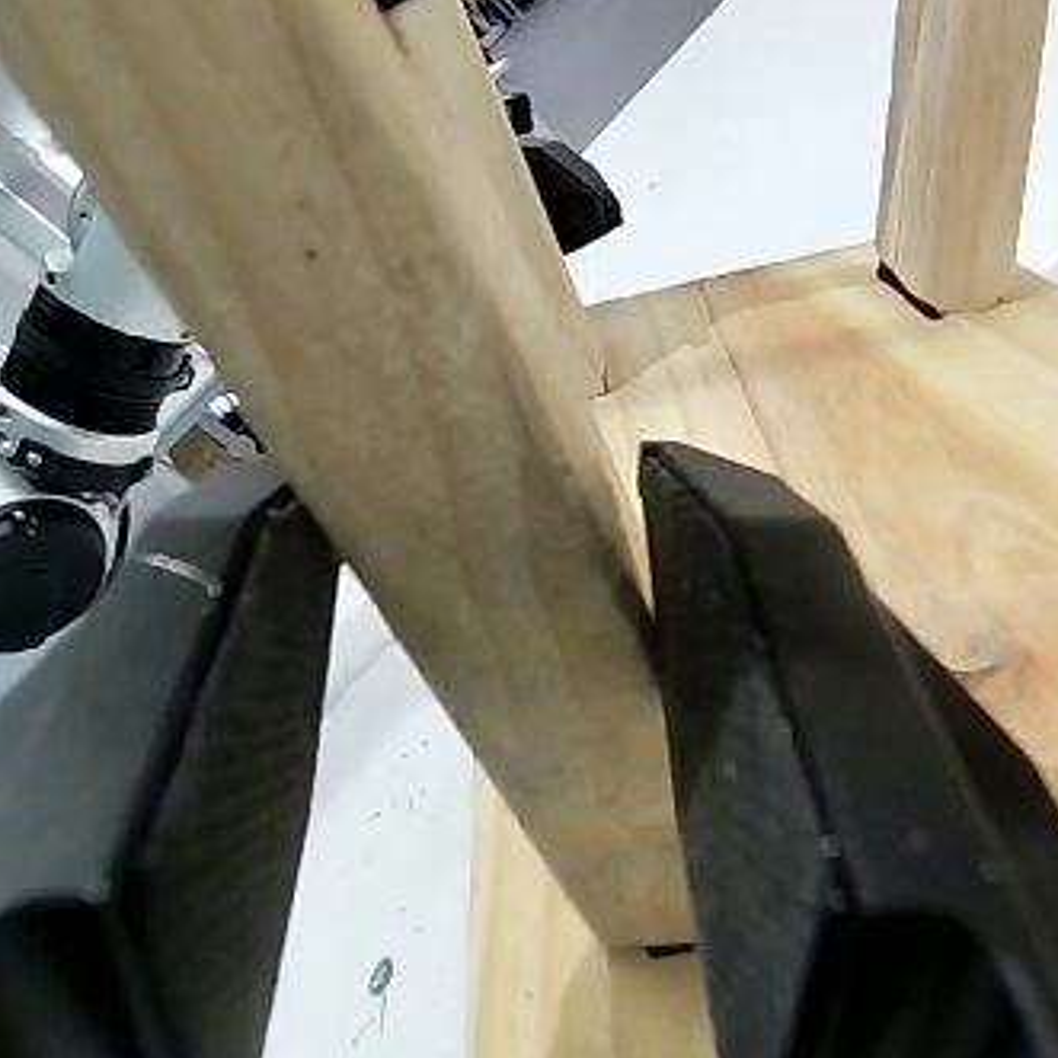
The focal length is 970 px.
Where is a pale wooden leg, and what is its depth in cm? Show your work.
Pixel: (973, 20)
Edges: (895, 58), (1038, 74)
Apparent span = √((1038 − 895)² + (74 − 58)²) = 144 px
Real span ≈ 3.1 cm
Distance from the camera = focal length × real span / apparent span = 970 × 3.1 / 144 = 20.9 cm
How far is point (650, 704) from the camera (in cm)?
9.6
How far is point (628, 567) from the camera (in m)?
0.088
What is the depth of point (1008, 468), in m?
0.181
